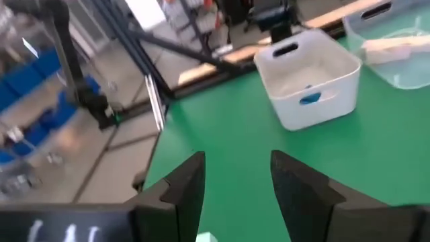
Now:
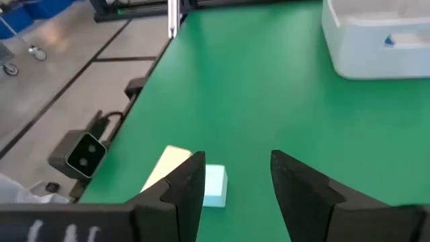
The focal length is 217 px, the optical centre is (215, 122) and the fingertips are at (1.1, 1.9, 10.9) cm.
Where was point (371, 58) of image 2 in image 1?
[300, 114]
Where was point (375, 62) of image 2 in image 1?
[305, 116]
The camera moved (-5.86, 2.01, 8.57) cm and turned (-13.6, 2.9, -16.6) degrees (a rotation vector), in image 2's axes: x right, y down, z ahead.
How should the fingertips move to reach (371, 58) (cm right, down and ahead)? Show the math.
Match in image 1: (300, 114)
Lens distortion: small
Without the rotation = (300, 114) rotated by (13.6, -2.9, 16.6) degrees = (296, 86)
Disparity in x = 296 − 371 = -75 px
Pixels from centre = 296 − 215 = 81 px
Depth = (focal length × move right − pixels from centre × move ahead) / disparity = (217 × (-5.86) − 81 × 8.57) / (-75) = (-1271.62 − 694.17) / (-75) = -1965.79 / (-75) = 26.2 cm
Right of the camera ≈ 19.1 cm
Down from the camera ≈ -7.8 cm
Offset = (right, down, depth) − fingertips = (19.1, -7.8, 26.2) − (1.1, 1.9, 10.9) = (18.0, -9.7, 15.3) cm
Between the fingers? no
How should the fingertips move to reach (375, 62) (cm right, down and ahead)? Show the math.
Match in image 1: (305, 116)
Lens distortion: small
Without the rotation = (305, 116) rotated by (13.6, -2.9, 16.6) degrees = (300, 89)
Disparity in x = 300 − 375 = -75 px
Pixels from centre = 300 − 215 = 85 px
Depth = (focal length × move right − pixels from centre × move ahead) / disparity = (217 × (-5.86) − 85 × 8.57) / (-75) = (-1271.62 − 728.45) / (-75) = -2000.07 / (-75) = 26.7 cm
Right of the camera ≈ 20.0 cm
Down from the camera ≈ -7.4 cm
Offset = (right, down, depth) − fingertips = (20.0, -7.4, 26.7) − (1.1, 1.9, 10.9) = (18.9, -9.3, 15.8) cm
Between the fingers? no
